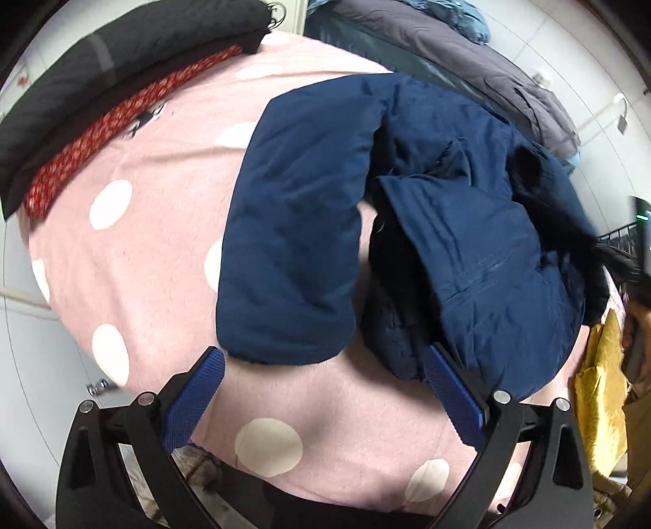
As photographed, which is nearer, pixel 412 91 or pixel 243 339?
pixel 243 339

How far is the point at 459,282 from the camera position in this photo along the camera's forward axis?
15.1 centimetres

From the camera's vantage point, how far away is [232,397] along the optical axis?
205 millimetres

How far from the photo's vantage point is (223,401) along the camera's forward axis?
0.202m

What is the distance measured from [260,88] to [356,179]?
0.276m

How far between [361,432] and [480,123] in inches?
17.87

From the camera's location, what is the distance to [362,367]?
0.233 m

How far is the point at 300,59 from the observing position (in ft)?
1.132

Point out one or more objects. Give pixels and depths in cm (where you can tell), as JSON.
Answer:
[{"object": "navy padded jacket", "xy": [467, 227]}, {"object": "pink blanket", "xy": [154, 252], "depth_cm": 22.2}]

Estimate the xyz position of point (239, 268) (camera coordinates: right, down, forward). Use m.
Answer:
(-0.067, -0.003, 0.190)

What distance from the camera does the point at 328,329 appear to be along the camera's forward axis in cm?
18.2

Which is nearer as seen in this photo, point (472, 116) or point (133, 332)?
point (133, 332)

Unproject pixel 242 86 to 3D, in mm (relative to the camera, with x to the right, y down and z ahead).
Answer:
(-131, -297, 301)

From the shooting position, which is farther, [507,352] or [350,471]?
[350,471]

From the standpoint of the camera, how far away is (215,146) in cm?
26.5

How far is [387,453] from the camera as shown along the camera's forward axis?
21.3cm

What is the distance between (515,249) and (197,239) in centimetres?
31.2

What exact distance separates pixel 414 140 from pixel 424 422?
1.033 feet
